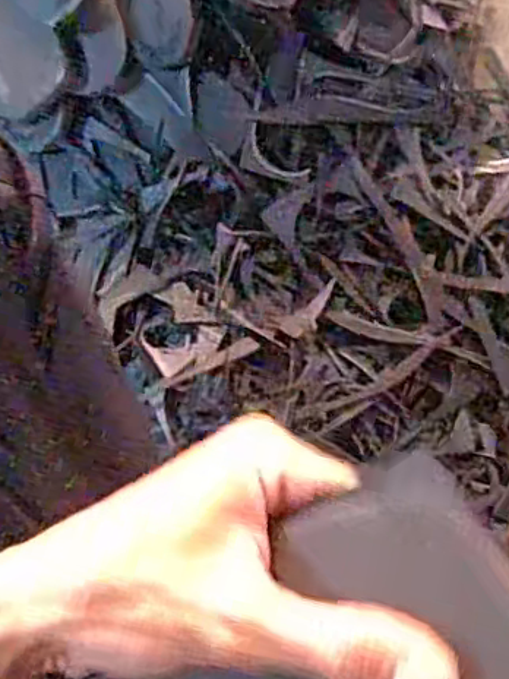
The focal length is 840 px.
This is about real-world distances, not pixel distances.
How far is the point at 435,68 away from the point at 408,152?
0.077m

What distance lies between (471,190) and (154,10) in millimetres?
288

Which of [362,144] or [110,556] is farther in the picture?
[362,144]

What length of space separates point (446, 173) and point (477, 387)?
0.178 m

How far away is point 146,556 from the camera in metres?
0.262

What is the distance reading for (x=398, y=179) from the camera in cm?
68.4

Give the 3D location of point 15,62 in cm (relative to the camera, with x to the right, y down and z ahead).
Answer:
(-19.0, -22.0, 67.8)

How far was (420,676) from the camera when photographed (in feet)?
0.792

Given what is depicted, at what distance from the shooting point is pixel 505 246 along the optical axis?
0.667 metres

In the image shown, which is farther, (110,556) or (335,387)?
(335,387)

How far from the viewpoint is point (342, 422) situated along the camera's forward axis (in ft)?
2.076

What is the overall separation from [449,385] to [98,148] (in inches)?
13.19

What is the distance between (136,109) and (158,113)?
18 mm

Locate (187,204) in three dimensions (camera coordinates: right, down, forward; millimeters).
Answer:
(-53, -108, 676)

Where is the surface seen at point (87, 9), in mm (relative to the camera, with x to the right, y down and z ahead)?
(-127, -251, 648)

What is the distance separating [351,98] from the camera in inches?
27.00

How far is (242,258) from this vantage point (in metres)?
0.668

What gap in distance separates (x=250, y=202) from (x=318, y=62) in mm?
127

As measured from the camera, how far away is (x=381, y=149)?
68.6 cm

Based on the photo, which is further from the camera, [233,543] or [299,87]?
[299,87]

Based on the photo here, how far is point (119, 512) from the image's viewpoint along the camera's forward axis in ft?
0.914
